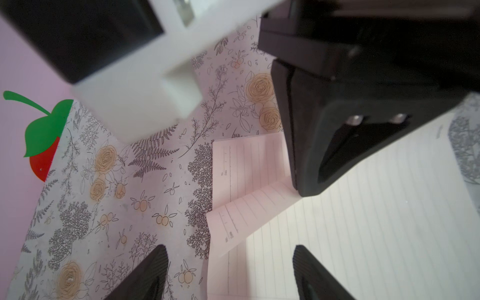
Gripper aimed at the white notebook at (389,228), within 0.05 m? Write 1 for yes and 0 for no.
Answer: 0
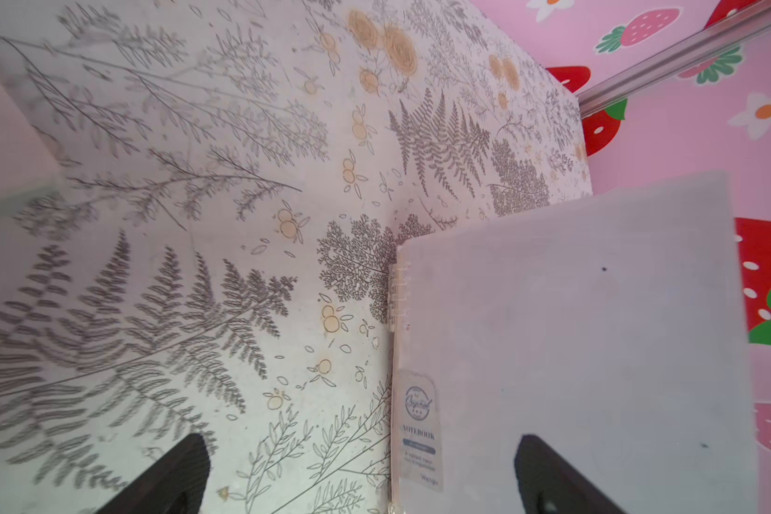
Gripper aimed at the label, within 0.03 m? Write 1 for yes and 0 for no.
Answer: 0
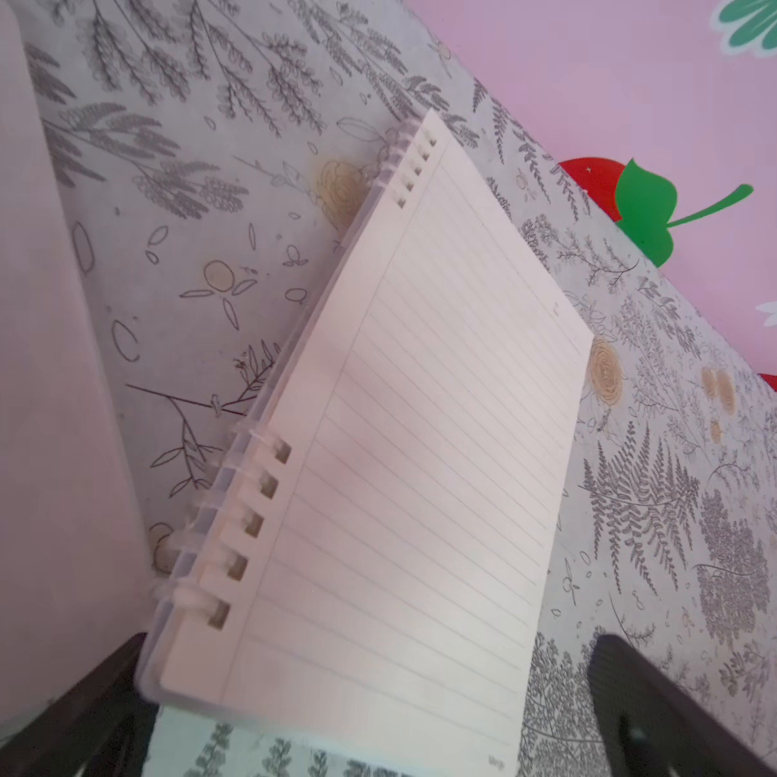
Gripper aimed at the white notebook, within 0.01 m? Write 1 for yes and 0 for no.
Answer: 0
